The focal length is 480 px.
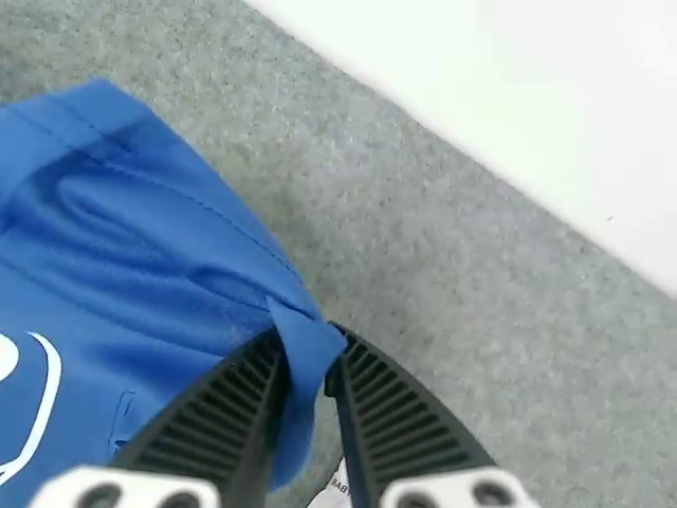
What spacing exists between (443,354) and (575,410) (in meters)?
0.130

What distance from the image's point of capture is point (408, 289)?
0.324 metres

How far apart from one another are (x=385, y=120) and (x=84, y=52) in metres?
0.192

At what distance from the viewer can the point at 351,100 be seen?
337mm

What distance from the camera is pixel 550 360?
36.9 cm

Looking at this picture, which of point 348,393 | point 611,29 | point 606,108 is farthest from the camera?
point 606,108

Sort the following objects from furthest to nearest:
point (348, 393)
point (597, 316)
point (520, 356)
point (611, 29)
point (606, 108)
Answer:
point (597, 316)
point (520, 356)
point (606, 108)
point (611, 29)
point (348, 393)

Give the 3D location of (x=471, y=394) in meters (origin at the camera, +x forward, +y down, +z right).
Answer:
(0.328, 0.096, 0.084)

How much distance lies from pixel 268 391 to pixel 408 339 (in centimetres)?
22.1

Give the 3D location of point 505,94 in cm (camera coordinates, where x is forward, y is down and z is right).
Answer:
(33.2, -11.1, 10.8)

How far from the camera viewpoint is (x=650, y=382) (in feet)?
1.370

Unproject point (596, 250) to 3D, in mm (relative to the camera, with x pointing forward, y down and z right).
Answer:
(424, -4, 219)

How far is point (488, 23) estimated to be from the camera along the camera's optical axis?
291mm

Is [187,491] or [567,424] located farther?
[567,424]

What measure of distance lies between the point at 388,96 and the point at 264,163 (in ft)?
0.380

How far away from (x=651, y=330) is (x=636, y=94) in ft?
0.765

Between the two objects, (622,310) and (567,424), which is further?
(622,310)

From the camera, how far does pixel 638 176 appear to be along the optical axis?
1.185ft

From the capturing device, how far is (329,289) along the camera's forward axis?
0.297 meters

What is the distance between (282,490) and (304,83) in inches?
9.91

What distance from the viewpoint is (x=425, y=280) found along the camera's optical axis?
0.332 m

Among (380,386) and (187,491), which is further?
(380,386)

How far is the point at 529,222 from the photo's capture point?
1.288 ft
